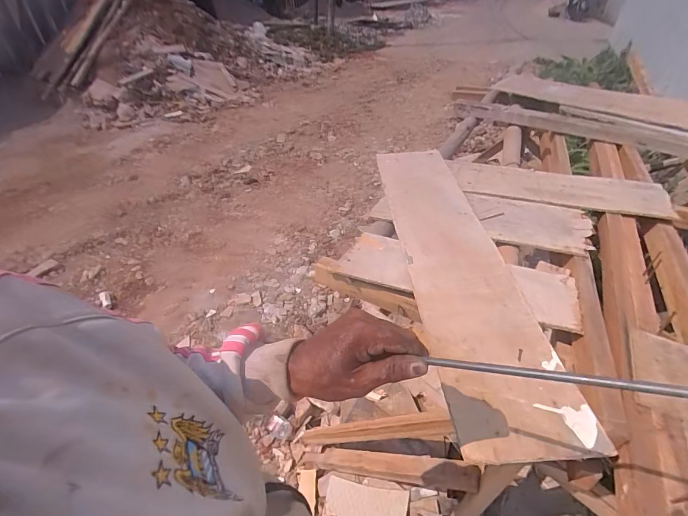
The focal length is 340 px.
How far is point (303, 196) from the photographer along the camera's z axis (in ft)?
9.15

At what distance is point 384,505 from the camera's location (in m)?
1.20

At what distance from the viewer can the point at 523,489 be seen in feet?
4.15

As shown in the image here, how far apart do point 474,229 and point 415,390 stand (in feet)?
2.62

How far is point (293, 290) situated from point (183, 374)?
1774 mm

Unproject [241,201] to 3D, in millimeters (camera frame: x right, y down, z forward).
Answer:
(-822, -453, 2719)

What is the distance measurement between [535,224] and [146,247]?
2409mm

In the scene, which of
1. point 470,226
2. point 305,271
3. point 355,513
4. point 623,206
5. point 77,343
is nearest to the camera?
point 77,343

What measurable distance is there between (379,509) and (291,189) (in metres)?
2.27

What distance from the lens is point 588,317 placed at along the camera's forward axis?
62.3 cm

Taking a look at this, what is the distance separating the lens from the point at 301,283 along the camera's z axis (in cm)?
207.2

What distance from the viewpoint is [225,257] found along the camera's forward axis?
89.01 inches

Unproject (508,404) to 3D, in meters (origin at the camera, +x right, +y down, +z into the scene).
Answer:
(0.239, 0.213, 0.491)

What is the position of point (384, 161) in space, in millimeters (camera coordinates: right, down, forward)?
(128, -307, 1072)

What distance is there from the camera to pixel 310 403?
1.44m

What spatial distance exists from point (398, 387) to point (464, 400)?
0.95 meters

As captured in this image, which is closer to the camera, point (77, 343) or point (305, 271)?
point (77, 343)

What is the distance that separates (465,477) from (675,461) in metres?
0.59

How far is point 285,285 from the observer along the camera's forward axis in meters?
2.07

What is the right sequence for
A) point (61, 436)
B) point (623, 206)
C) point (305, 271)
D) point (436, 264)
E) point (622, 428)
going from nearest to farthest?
point (61, 436) → point (622, 428) → point (436, 264) → point (623, 206) → point (305, 271)

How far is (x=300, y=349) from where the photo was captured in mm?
327

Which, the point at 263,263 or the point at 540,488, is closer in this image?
the point at 540,488

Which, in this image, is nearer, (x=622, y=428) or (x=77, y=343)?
(x=77, y=343)
